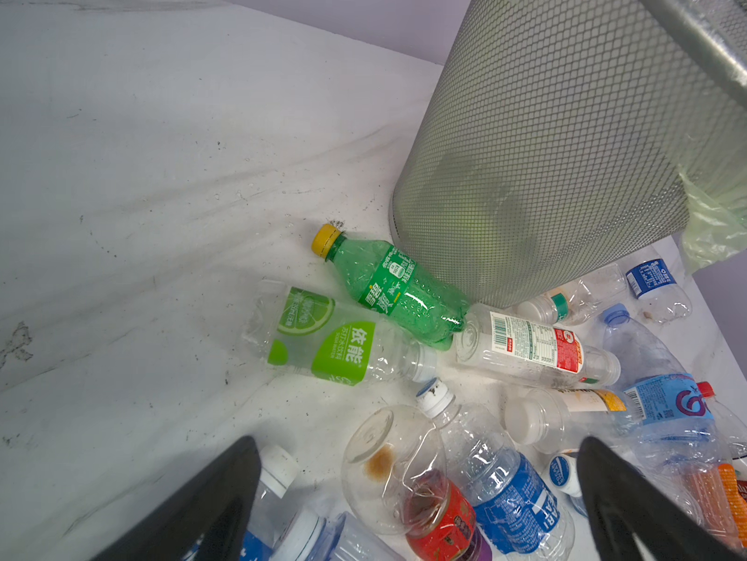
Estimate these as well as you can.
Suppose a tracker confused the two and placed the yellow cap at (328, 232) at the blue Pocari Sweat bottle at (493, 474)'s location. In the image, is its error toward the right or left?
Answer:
Right
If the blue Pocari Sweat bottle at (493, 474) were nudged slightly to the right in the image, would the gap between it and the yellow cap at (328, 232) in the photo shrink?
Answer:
No
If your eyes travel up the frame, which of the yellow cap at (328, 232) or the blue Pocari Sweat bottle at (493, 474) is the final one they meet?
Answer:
The yellow cap
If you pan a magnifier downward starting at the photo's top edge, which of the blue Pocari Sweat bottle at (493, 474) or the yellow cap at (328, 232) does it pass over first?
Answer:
The yellow cap
